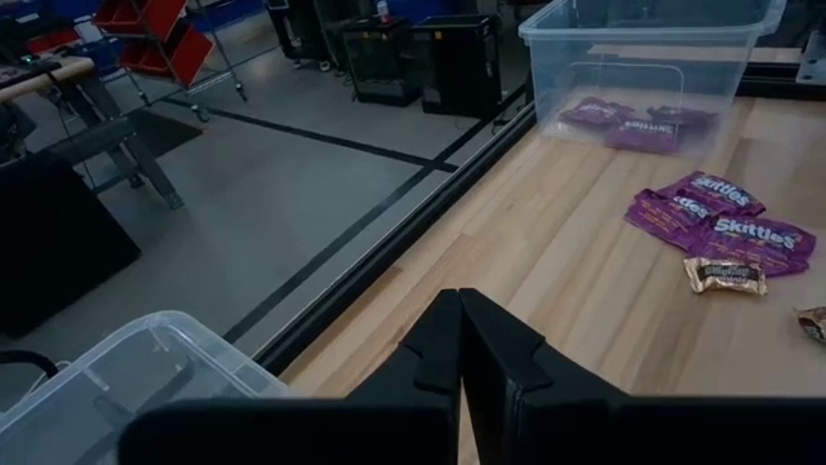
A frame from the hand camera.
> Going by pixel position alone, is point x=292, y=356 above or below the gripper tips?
below
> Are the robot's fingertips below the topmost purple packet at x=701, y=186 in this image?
yes
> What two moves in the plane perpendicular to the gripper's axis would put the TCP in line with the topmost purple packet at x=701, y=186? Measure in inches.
11.2 in to the right, 1.7 in down
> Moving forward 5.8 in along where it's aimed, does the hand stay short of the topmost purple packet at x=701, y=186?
yes
